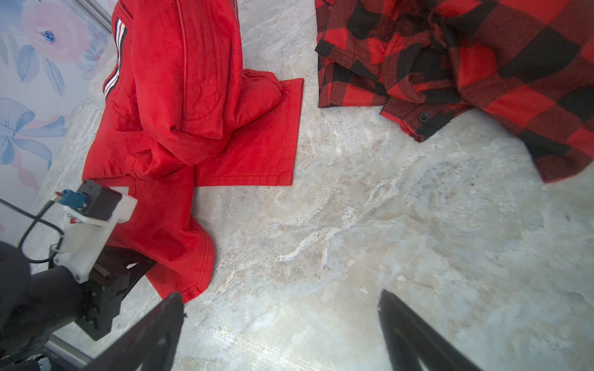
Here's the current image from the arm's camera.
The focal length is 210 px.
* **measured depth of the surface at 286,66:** 37 centimetres
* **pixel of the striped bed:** striped bed not visible
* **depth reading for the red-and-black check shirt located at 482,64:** 22 centimetres
